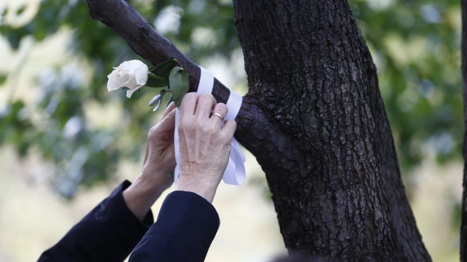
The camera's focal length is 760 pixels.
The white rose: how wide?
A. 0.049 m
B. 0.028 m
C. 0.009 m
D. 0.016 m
A
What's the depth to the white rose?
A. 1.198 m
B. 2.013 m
A
